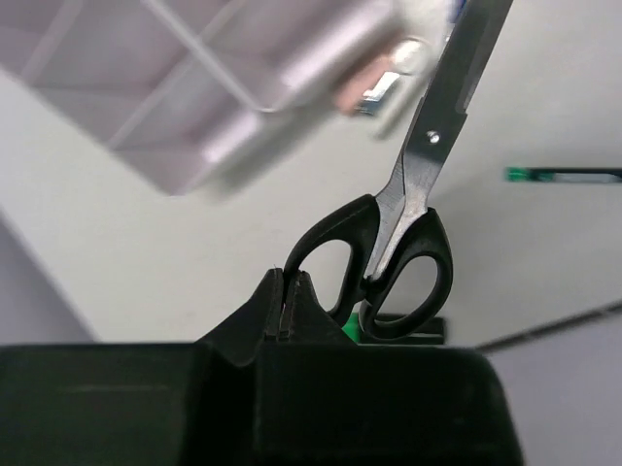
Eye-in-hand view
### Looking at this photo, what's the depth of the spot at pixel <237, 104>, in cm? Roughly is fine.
30 cm

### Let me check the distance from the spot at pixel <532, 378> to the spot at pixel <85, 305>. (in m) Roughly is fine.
0.46 m

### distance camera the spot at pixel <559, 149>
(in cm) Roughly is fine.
24 cm

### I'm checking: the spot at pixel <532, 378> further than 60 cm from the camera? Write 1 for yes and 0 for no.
0

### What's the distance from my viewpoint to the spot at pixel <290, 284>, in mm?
127 mm

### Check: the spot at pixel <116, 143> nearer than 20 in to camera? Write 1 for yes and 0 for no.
1

